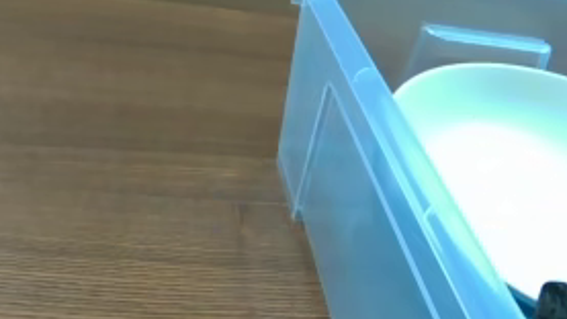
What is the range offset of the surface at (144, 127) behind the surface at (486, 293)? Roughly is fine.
25 centimeters
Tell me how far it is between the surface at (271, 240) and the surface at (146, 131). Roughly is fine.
12 centimeters
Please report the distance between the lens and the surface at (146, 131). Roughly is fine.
43 centimeters
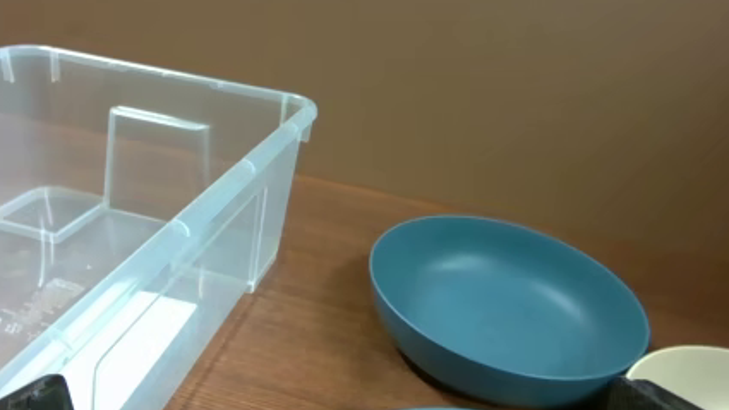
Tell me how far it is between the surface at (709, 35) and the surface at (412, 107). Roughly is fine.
28 centimeters
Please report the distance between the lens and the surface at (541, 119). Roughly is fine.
58 centimeters
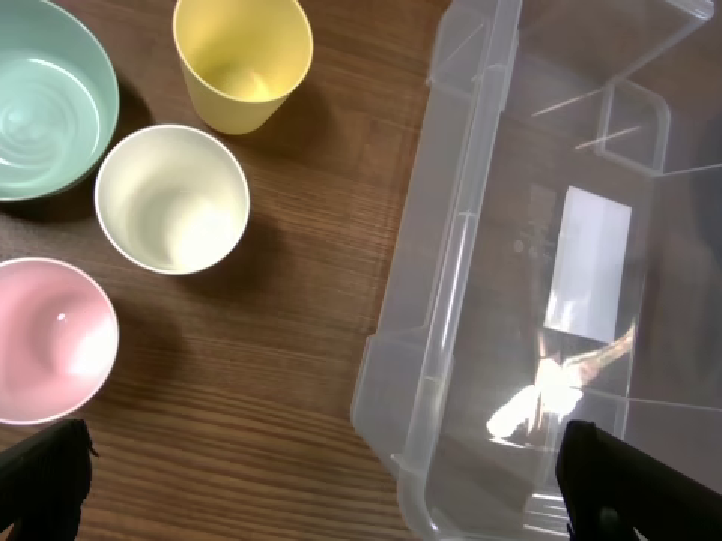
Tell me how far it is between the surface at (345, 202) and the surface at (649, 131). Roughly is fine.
30 centimeters
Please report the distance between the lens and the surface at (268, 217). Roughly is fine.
34 centimeters
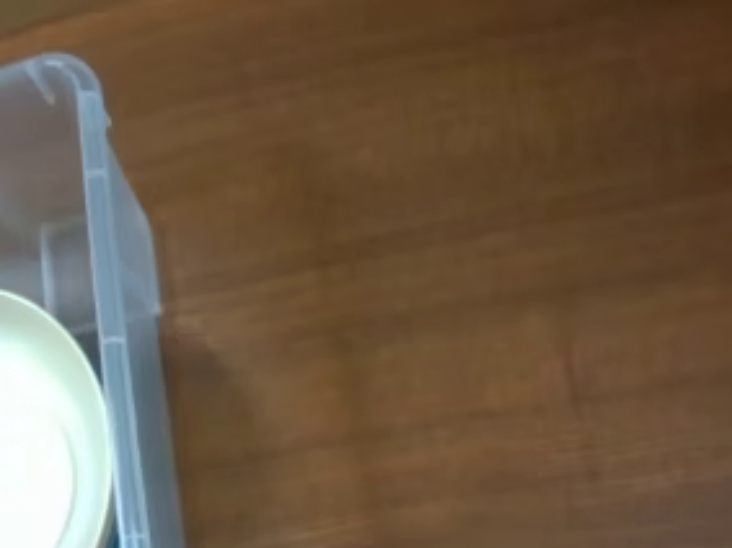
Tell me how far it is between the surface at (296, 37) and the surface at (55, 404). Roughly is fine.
28 centimeters
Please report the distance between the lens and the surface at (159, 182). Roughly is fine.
51 centimeters
